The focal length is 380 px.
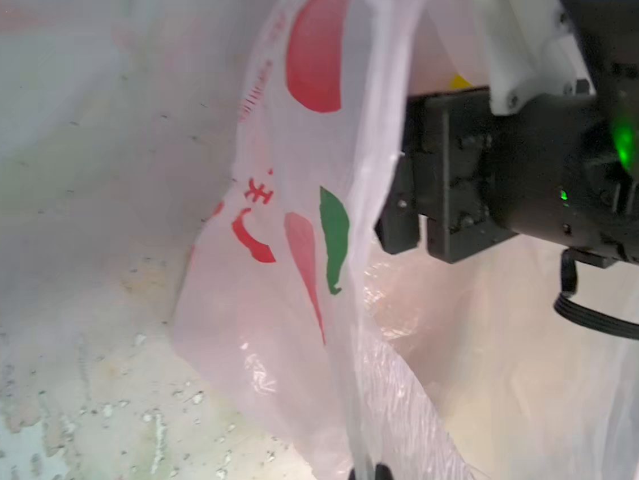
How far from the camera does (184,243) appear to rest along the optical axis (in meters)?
0.301

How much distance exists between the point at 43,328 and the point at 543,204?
0.320 metres

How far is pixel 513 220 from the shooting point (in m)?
0.146

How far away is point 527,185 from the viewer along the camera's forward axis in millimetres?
133

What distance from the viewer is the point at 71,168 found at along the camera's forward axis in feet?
0.989

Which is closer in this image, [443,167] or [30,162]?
[443,167]

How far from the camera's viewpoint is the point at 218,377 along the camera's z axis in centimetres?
29.1

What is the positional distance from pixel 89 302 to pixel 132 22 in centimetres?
19.9

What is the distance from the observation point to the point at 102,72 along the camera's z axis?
0.311 m

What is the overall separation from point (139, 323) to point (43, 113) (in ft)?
0.512

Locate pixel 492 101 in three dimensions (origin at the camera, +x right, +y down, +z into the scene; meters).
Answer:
(0.067, -0.050, 0.140)

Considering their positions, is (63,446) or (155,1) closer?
(63,446)

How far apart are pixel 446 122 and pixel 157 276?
0.237m

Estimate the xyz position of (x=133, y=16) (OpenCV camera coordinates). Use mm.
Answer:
(-138, -159, 319)

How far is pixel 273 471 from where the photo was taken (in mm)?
285

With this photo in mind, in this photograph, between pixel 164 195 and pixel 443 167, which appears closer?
pixel 443 167

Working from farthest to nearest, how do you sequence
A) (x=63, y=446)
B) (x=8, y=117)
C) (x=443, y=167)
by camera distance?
(x=8, y=117), (x=63, y=446), (x=443, y=167)

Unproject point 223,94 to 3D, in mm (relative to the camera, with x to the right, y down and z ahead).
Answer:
(-73, -106, 317)

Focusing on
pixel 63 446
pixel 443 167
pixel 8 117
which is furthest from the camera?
pixel 8 117

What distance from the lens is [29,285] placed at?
0.292 m

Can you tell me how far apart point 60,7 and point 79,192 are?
13.0cm

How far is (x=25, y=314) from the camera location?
0.289 meters

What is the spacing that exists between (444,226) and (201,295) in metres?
0.205
